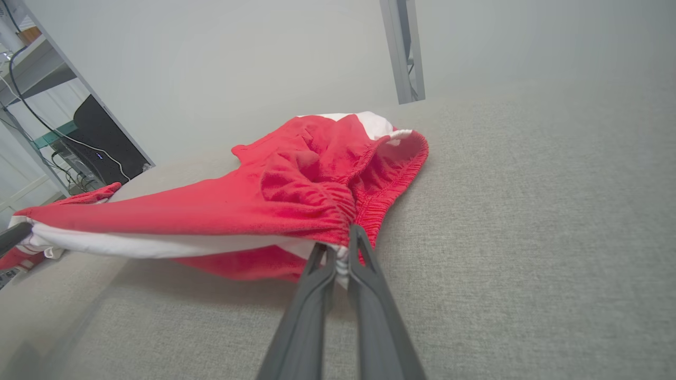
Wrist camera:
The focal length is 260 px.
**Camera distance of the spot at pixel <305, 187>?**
The depth is 12.4 centimetres.

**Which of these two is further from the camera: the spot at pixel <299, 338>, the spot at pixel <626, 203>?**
I think the spot at pixel <626, 203>.

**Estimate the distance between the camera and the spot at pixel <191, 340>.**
Depth: 18.0 centimetres.

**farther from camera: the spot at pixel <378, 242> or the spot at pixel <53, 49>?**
That would be the spot at pixel <53, 49>.

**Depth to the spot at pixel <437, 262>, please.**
Roughly 15.9 centimetres.

